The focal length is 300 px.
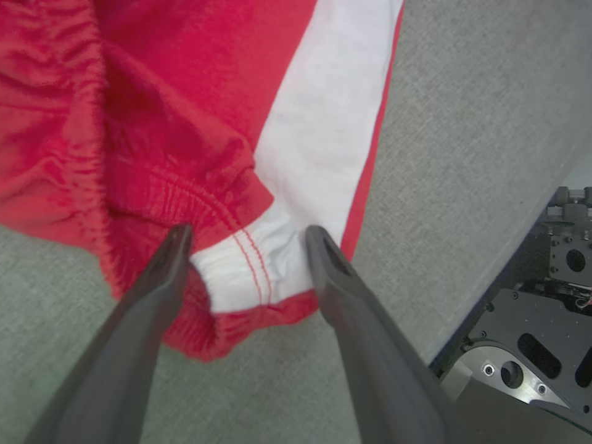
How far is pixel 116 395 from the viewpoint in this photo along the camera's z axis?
0.054 metres

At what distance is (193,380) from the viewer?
106 millimetres

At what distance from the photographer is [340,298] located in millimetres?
79

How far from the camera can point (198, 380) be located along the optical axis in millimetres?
107

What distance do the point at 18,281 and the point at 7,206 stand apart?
0.024 m

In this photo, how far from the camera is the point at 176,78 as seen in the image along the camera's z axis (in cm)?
10.0

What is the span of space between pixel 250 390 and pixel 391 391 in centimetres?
6.9

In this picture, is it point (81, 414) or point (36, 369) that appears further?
point (36, 369)

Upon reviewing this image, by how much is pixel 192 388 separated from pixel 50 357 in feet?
0.157

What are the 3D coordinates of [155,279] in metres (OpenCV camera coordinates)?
(-0.036, 0.015, 0.075)

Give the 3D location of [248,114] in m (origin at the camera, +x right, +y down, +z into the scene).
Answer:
(-0.017, -0.039, 0.107)

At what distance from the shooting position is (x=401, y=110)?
0.424ft

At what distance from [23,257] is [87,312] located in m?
0.027

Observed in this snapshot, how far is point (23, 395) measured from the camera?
0.084m

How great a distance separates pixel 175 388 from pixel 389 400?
7.6 centimetres

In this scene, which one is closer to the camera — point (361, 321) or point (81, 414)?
point (81, 414)

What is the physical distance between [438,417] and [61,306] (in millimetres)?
106

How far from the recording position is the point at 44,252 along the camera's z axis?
88 mm

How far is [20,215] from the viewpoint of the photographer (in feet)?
0.268

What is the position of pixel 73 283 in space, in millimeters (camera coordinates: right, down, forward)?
(-73, 20, 91)
